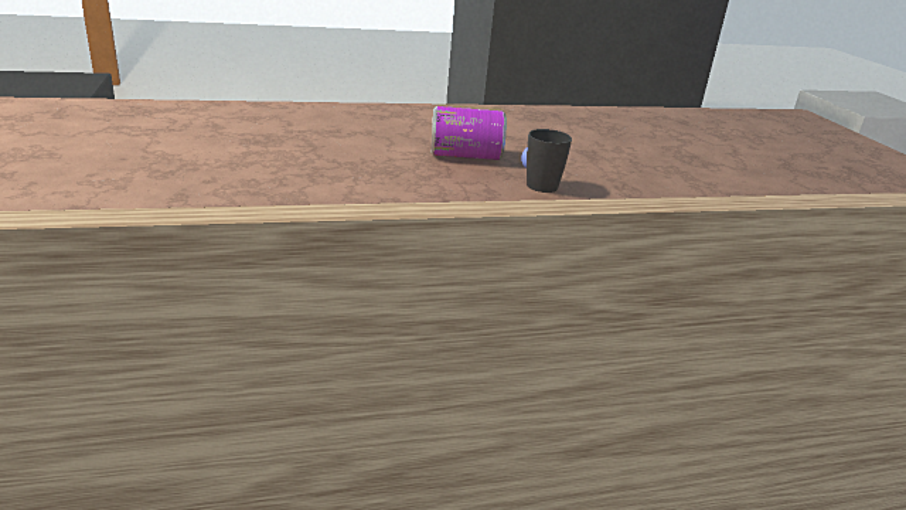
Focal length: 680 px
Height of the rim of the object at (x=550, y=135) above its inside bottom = 7.3 centimeters
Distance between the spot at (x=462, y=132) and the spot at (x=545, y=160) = 14.6 centimeters
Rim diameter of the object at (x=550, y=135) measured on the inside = 5.6 centimeters
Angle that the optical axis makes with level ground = 28°
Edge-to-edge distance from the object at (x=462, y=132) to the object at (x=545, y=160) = 5.7 centimeters
